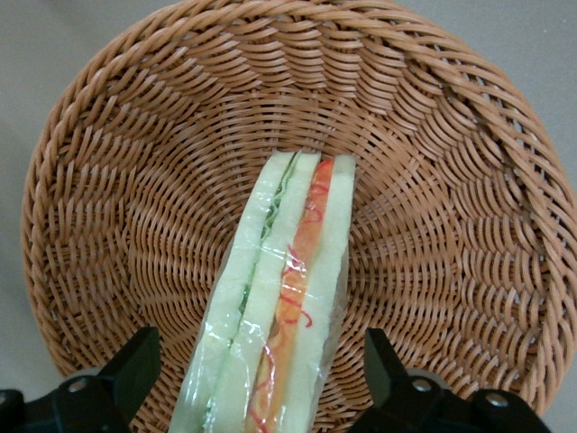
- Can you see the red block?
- nope
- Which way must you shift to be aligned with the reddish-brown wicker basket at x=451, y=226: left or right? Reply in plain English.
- From the hand's current position, the reddish-brown wicker basket at x=451, y=226 is to the right.
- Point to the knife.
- This photo doesn't show any knife.
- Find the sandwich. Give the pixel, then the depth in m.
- x=280, y=299, 0.139 meters
